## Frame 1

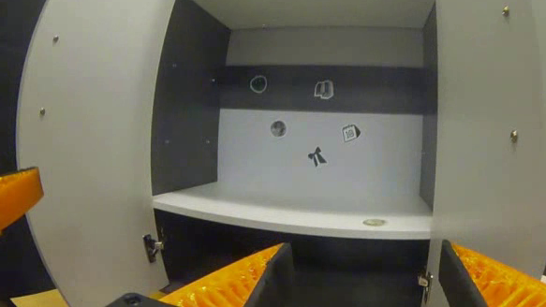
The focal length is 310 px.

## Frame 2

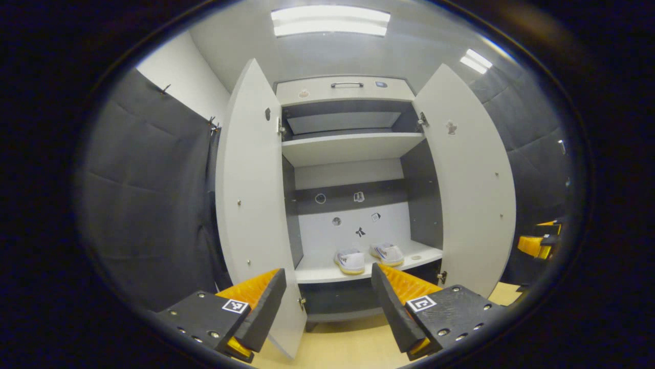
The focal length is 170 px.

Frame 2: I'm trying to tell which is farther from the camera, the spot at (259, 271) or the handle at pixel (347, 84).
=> handle at pixel (347, 84)
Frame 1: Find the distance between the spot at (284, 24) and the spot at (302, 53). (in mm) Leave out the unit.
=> 92
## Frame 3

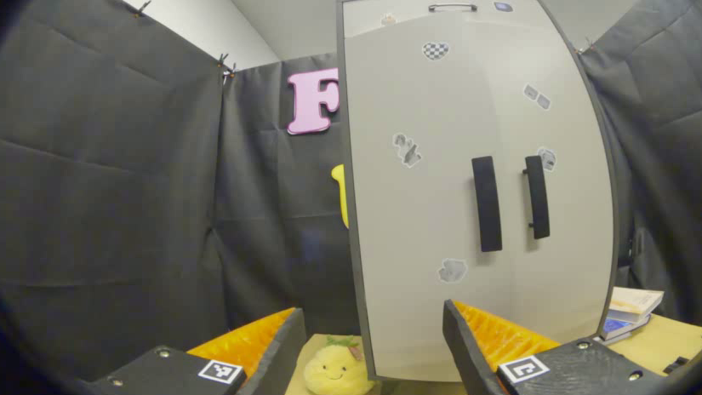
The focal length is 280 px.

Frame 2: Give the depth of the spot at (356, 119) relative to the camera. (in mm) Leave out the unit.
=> 714
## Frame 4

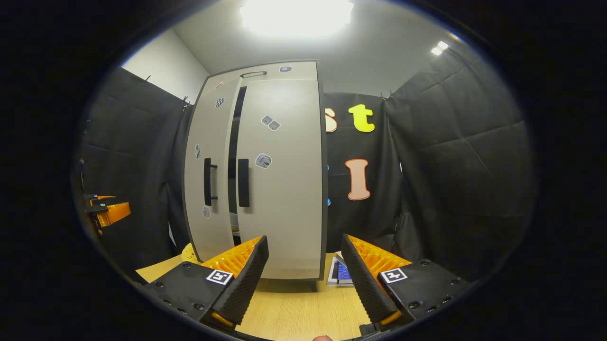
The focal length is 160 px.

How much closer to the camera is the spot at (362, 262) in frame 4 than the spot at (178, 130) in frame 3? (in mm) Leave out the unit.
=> 889
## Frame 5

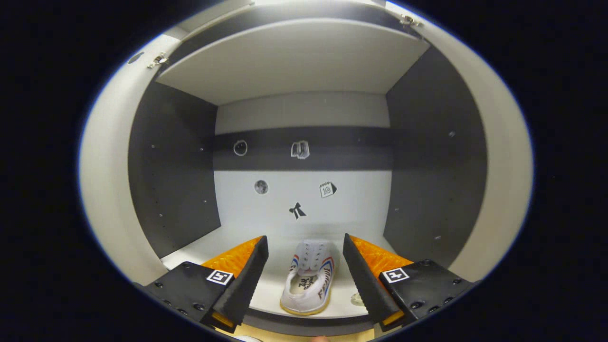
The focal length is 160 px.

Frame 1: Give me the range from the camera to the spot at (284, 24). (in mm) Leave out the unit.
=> 652
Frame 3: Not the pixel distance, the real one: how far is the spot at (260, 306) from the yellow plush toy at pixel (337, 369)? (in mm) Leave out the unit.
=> 607
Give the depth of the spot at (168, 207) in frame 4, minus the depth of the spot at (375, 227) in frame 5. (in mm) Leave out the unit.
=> 517
